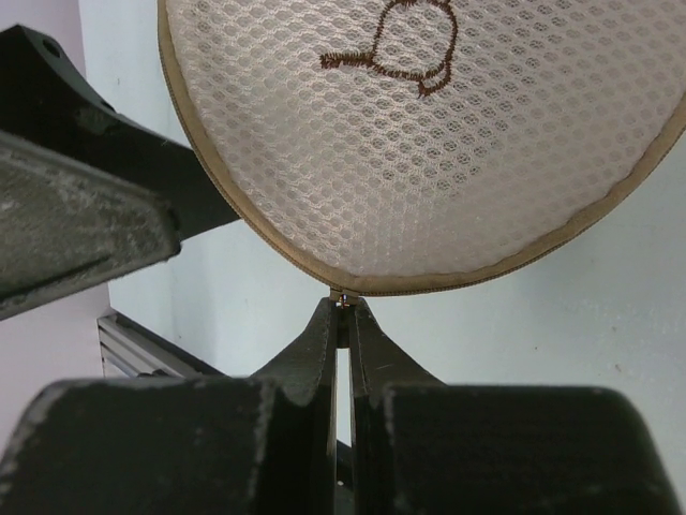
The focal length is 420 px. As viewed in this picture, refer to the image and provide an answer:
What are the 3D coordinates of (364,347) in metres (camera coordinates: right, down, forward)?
(0.004, 0.020, 0.098)

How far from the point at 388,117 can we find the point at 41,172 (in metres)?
0.09

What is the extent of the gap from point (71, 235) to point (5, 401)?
0.70 meters

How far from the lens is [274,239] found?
5.64 inches

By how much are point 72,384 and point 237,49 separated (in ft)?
0.39

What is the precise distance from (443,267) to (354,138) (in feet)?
0.17

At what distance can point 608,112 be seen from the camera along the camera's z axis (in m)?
0.12

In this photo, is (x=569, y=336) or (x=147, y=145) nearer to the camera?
(x=147, y=145)

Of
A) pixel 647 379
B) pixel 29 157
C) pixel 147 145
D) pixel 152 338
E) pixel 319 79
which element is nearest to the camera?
pixel 29 157

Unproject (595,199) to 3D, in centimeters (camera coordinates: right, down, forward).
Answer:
(7.9, -2.0, 13.3)

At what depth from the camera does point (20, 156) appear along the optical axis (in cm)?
9.4

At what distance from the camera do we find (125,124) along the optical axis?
0.18m

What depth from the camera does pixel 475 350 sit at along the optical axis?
274mm

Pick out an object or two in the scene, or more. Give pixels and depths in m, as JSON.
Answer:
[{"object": "bag", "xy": [429, 162], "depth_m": 0.131}]

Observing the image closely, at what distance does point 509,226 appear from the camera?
13.7cm

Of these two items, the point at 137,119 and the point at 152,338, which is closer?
the point at 137,119

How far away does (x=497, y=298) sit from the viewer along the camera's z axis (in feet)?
0.84

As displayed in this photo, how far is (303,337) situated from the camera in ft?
0.34
